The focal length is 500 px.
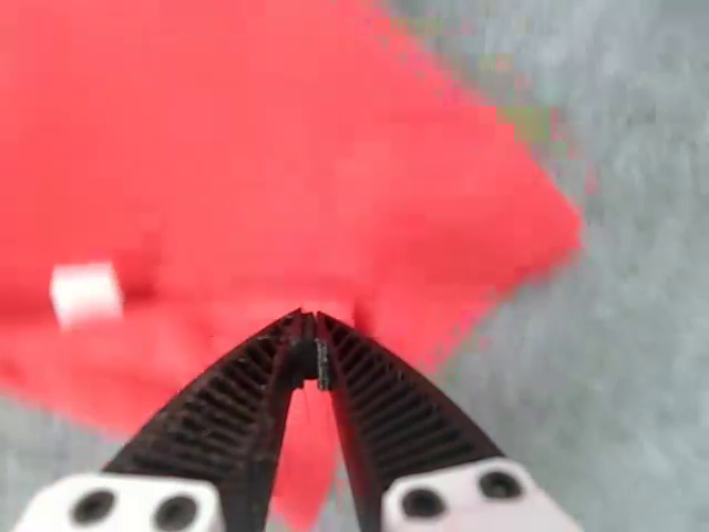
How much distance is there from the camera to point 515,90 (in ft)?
0.534

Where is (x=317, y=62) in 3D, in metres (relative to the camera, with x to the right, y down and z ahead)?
(-0.010, -0.061, 0.155)

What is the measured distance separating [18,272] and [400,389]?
0.137m

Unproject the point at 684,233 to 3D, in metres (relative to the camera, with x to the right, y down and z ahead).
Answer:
(0.122, -0.010, 0.184)

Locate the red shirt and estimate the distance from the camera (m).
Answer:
(278, 144), 0.161 m

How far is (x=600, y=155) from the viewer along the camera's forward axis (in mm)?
172

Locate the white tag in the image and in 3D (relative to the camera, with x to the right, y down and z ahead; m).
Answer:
(86, 294), at (-0.088, 0.012, 0.170)

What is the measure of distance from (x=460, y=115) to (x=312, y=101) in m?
0.048

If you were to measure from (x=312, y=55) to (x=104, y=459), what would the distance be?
16.3 cm

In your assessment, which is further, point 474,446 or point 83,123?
point 83,123

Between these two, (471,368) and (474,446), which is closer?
(474,446)

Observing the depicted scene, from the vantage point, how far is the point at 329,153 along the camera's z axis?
163 millimetres

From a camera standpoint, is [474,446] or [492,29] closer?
[474,446]

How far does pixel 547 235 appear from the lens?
0.584 feet

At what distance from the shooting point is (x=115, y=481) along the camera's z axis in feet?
0.243

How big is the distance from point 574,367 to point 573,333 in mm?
15

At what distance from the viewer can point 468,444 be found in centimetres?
8.6

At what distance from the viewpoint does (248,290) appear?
17.5 cm

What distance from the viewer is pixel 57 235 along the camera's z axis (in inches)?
6.43
